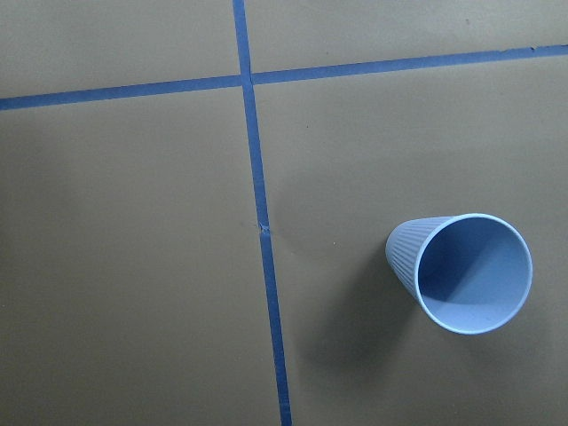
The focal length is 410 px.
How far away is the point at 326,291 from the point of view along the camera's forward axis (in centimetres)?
37.5

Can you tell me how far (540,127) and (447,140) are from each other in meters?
0.089

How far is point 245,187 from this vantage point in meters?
0.365

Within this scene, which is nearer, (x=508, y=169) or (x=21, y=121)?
(x=21, y=121)

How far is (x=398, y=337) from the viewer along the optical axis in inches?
15.02

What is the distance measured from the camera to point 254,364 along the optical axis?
1.230 feet

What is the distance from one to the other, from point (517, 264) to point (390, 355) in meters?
0.149

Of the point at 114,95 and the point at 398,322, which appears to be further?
the point at 398,322

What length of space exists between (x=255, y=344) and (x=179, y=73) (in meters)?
0.249

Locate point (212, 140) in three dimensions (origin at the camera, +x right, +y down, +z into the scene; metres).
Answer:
(-0.063, -0.065, 0.360)

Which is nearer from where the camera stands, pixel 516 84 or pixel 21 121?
pixel 21 121

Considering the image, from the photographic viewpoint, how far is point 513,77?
1.223ft

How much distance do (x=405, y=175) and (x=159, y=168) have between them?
218 mm

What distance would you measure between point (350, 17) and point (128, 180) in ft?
0.787

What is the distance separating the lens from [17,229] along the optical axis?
35.5 cm

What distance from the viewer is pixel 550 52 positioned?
0.373 metres

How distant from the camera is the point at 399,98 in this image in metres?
0.368

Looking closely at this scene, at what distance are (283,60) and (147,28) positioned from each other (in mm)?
118

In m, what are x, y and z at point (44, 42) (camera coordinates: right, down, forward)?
(-0.202, -0.146, 0.347)

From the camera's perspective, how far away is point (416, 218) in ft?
1.232

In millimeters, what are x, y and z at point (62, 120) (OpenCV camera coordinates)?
(-189, -81, 352)
